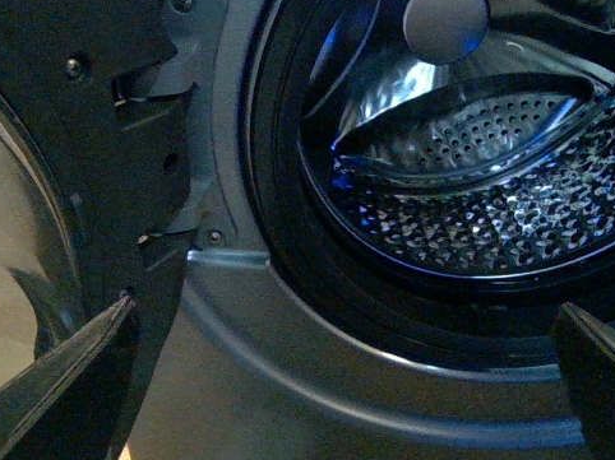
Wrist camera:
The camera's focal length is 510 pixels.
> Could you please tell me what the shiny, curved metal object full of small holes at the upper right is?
A washing machine drum
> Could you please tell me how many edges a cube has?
A cube has 12 edges.
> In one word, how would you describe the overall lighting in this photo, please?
Dim
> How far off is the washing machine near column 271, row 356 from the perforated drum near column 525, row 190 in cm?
~46.7 centimeters
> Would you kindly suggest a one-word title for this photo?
Laundry
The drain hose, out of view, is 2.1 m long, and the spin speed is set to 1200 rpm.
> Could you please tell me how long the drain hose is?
The drain hose is 2.1 m long.
